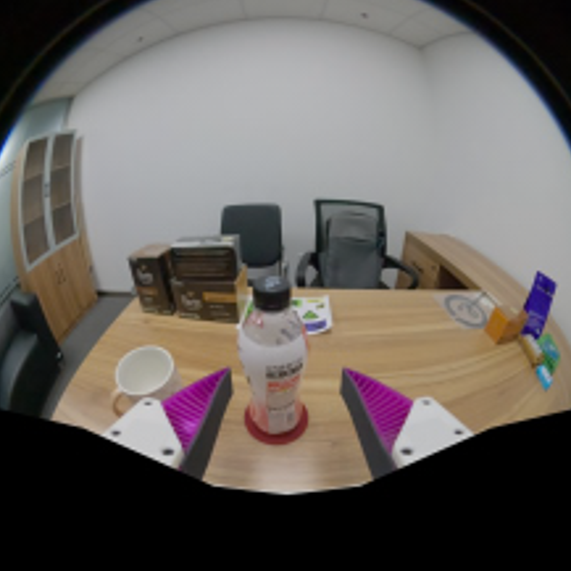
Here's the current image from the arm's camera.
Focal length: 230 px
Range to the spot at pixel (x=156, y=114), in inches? I'd say 46.5 in.
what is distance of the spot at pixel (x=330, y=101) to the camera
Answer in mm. Maybe 1195 mm.
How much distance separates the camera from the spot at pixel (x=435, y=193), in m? Maybe 1.450 m.
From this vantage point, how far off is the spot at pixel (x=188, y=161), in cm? Roughly 140.4 cm from the viewpoint.
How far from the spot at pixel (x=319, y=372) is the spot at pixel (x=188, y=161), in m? Close to 1.671 m.
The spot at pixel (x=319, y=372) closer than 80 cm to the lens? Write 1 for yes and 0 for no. 1
